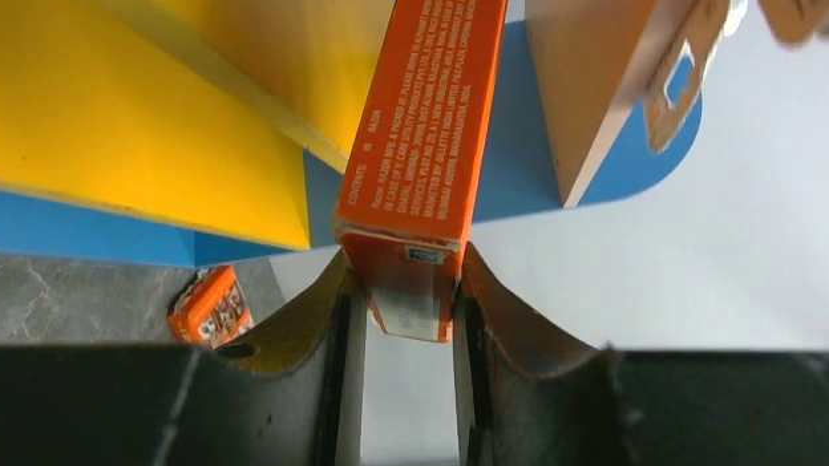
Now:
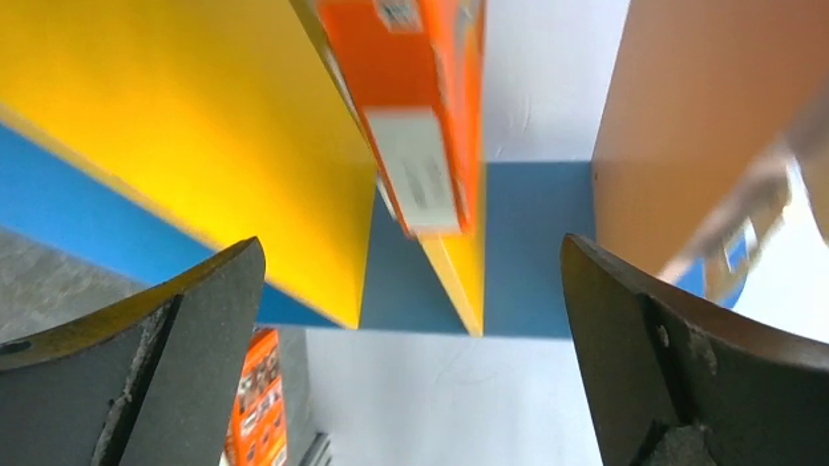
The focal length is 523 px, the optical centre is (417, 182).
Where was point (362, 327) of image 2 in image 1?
[313, 246]
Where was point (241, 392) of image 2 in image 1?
[204, 337]
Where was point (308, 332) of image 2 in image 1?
[272, 260]
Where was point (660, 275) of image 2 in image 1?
[596, 130]
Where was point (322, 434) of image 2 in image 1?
hidden
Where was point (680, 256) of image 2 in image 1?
[611, 104]
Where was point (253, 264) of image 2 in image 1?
on the gripper
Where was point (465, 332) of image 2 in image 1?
hidden
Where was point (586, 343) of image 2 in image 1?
on the gripper
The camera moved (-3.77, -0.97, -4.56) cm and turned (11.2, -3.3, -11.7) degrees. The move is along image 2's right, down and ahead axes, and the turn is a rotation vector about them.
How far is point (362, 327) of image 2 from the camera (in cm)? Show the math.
Match in image 1: (313, 246)
Lens distortion: small
With the camera's turn undone = (313, 246) rotated by (-11.2, 3.3, 11.7) degrees = (319, 331)
Parallax in x = 319 - 362 = -43 px
Pixels from centre = 319 - 417 = -98 px
Depth = (focal length × move right - pixels from centre × move ahead) / parallax = (523 × (-3.77) - (-98) × (-4.56)) / (-43) = (-1971.71 - 446.88) / (-43) = -2418.59 / (-43) = 56.2 cm
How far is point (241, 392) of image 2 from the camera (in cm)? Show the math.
Match in image 1: (204, 337)
Lens distortion: small
With the camera's turn undone = (204, 337) rotated by (-11.2, 3.3, 11.7) degrees = (186, 403)
Parallax in x = 186 - 241 = -55 px
Pixels from centre = 186 - 417 = -231 px
Depth = (focal length × move right - pixels from centre × move ahead) / parallax = (523 × (-3.77) - (-231) × (-4.56)) / (-55) = (-1971.71 - 1053.36) / (-55) = -3025.07 / (-55) = 55.0 cm
